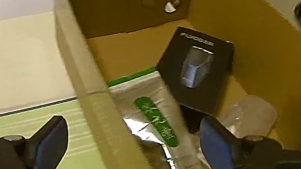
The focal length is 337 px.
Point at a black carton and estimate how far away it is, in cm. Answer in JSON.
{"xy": [196, 71], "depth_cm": 38.8}
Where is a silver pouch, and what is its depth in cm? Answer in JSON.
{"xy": [156, 112], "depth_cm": 31.9}
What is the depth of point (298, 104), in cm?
34.2
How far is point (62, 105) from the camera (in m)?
0.39
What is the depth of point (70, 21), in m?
0.32
